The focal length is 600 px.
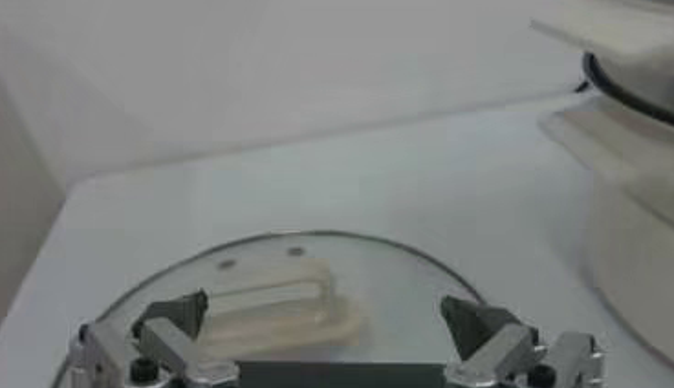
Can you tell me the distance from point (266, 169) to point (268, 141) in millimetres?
66

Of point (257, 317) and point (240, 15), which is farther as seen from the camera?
point (240, 15)

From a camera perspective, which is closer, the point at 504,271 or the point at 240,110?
the point at 504,271

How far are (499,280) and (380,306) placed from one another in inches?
3.37

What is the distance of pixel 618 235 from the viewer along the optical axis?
357mm

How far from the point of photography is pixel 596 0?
294 millimetres

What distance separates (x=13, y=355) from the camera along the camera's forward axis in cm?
41.4

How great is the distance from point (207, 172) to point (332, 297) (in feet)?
0.996

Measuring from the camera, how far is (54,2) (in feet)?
1.878

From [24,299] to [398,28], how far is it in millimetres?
439

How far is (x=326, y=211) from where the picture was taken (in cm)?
53.2

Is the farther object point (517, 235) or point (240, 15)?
point (240, 15)

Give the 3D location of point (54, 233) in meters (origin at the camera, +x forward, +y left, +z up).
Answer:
(0.554, 0.266, -0.037)

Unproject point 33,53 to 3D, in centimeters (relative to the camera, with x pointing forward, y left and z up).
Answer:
(59.3, 31.2, 14.3)

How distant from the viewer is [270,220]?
531 millimetres

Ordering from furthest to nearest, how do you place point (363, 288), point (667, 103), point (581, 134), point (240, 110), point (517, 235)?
1. point (240, 110)
2. point (517, 235)
3. point (363, 288)
4. point (581, 134)
5. point (667, 103)

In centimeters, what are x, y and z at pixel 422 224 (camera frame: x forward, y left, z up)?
(49.9, -6.8, -2.4)

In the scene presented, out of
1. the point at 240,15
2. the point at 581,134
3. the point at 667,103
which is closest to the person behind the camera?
the point at 667,103

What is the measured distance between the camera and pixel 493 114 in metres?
0.656

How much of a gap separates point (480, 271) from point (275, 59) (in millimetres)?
322

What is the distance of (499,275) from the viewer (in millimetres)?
435

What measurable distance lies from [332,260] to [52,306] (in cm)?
21.9

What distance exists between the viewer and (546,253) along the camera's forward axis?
1.472 feet
